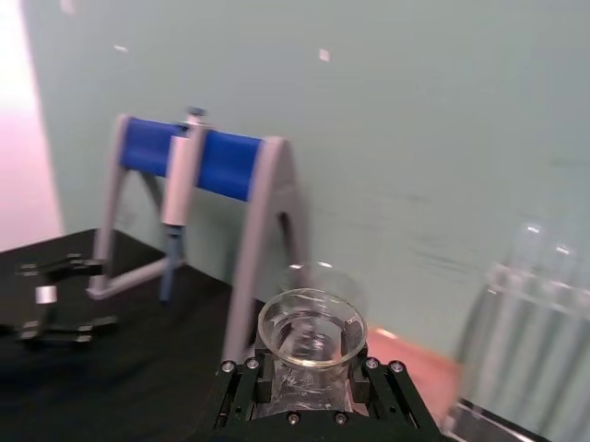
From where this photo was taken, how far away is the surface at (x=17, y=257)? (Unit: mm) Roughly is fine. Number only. 656
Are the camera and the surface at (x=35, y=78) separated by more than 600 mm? Yes
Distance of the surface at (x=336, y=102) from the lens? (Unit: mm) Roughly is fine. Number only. 415
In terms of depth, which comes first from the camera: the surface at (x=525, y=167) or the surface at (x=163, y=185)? surface at (x=525, y=167)
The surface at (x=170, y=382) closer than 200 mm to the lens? No
